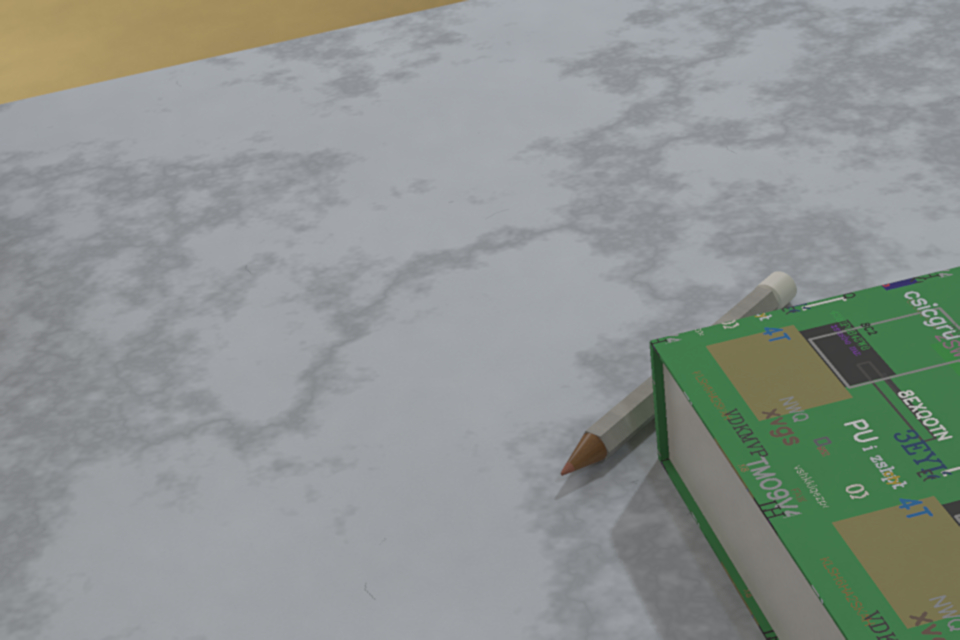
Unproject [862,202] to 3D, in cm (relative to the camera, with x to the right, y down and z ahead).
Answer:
(10.8, -3.3, 46.1)

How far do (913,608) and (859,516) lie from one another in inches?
1.01

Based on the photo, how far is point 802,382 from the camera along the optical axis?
1.094 feet

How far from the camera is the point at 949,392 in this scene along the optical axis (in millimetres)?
325

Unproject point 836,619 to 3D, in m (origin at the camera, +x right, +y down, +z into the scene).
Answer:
(0.060, 0.050, 0.274)

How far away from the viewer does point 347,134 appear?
541 mm

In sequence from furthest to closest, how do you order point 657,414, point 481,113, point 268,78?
point 268,78 → point 481,113 → point 657,414

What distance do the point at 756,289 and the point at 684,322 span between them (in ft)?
0.067

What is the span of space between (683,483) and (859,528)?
72 millimetres

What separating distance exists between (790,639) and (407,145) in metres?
0.262

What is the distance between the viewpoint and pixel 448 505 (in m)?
0.366

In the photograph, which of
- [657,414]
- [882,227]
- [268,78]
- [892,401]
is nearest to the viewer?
[892,401]

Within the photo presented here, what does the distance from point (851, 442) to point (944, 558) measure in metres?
0.037

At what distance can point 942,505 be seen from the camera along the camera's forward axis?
0.296m

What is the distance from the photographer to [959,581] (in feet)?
0.913

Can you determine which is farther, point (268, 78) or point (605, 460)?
point (268, 78)

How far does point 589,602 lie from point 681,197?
17.5 centimetres

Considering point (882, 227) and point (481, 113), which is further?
point (481, 113)

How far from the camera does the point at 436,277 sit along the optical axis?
454 millimetres

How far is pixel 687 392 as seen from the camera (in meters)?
0.335

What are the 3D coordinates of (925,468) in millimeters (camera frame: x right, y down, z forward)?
(84, 28, 305)

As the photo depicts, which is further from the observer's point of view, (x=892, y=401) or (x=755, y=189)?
(x=755, y=189)

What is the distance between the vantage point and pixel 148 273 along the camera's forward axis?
1.559 feet
